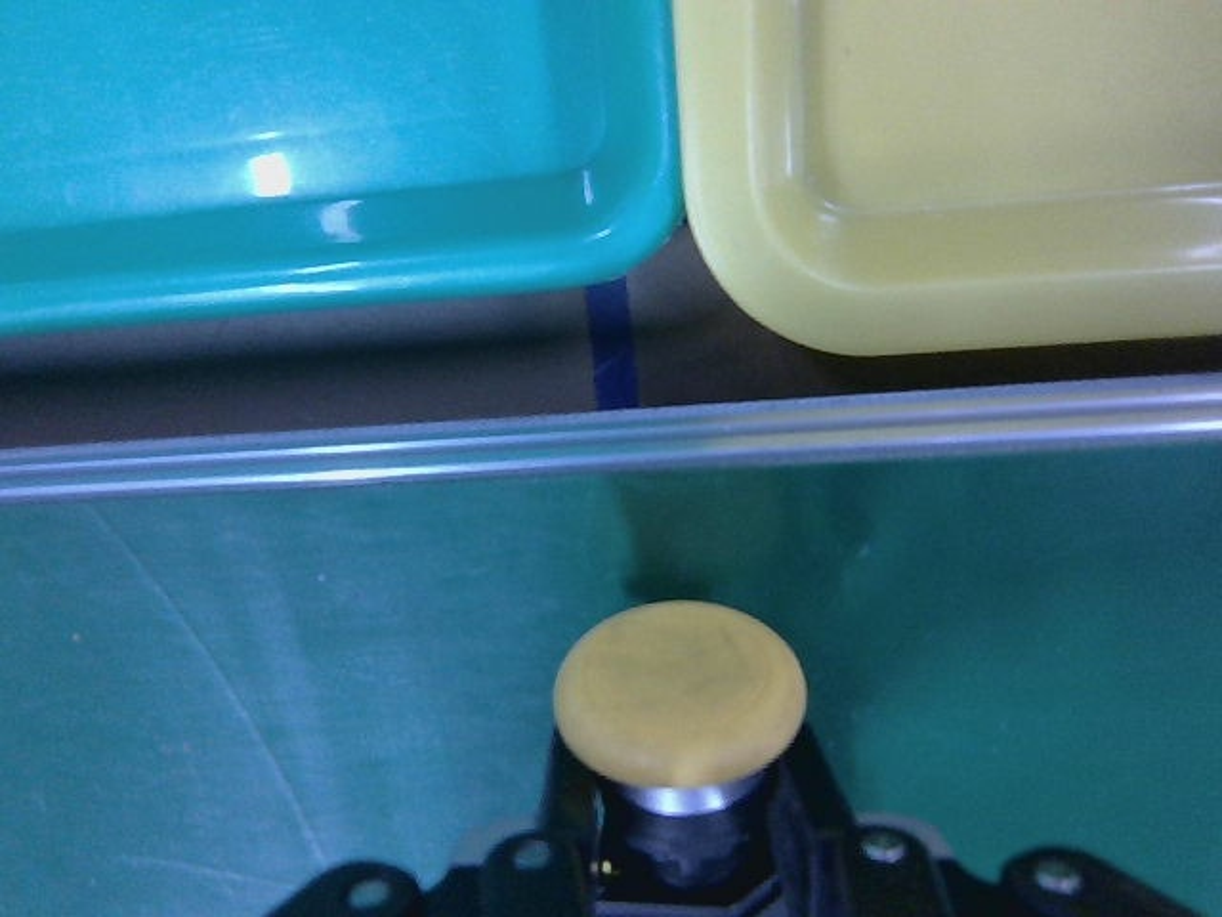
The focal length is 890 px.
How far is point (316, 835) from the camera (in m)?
0.192
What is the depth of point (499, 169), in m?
0.197
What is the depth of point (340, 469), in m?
0.159
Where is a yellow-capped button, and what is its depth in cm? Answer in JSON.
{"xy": [680, 692], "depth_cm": 13.6}
